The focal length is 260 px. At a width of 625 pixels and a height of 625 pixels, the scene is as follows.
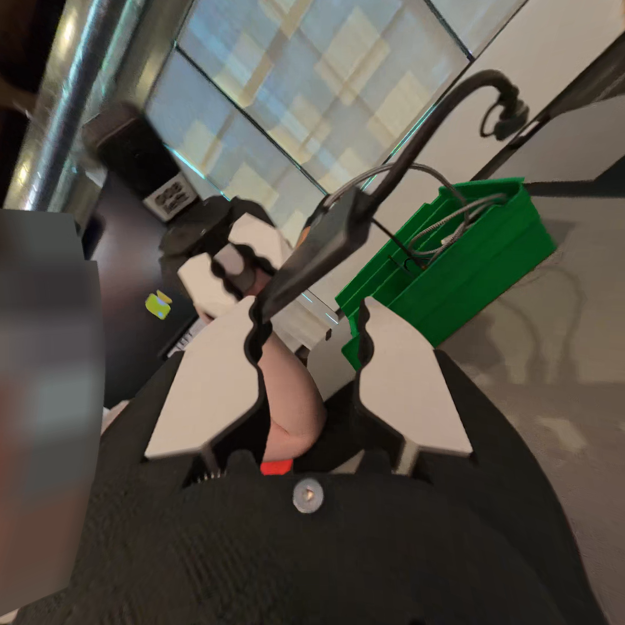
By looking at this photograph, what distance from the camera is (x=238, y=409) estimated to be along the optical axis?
0.07 meters

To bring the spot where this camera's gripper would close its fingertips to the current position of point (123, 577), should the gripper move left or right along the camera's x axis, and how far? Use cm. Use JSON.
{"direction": "left", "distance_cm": 2.8}

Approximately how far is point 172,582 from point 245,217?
8.34 inches

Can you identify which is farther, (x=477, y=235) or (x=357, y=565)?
(x=477, y=235)

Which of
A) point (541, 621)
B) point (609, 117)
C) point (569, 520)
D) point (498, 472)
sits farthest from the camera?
point (609, 117)

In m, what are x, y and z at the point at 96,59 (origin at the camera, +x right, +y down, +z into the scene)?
(-1.457, -1.702, 1.766)

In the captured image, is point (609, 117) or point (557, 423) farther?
point (609, 117)

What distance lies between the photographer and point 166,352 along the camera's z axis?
0.89 m

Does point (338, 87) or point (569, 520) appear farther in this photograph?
point (338, 87)

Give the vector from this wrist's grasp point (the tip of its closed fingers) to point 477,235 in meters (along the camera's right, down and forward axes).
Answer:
(0.187, -0.080, 0.150)

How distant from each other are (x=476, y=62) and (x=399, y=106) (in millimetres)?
632

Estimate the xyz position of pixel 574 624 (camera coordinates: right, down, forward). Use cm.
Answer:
(3.9, 4.7, 3.9)

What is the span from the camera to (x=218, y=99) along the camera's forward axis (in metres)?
2.41

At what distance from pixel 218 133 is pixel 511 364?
308.1 cm

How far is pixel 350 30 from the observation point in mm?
2163

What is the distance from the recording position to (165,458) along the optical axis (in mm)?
60

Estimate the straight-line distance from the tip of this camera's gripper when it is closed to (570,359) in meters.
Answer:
0.24

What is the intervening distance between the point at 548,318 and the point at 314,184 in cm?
272.9

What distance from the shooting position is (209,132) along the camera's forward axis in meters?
2.52

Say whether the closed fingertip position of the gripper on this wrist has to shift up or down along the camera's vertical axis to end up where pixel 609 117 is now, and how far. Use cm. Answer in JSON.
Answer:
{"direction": "up", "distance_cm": 28.0}

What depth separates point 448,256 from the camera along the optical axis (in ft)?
0.99

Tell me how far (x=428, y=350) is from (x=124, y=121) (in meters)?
0.22

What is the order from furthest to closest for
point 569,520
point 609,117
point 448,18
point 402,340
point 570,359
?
point 448,18 → point 609,117 → point 570,359 → point 569,520 → point 402,340

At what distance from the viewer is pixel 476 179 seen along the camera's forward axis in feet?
8.14

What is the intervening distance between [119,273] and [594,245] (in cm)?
189.1

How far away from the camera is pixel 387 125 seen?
7.921ft

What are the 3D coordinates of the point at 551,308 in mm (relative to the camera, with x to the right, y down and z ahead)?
(245, -4, 268)
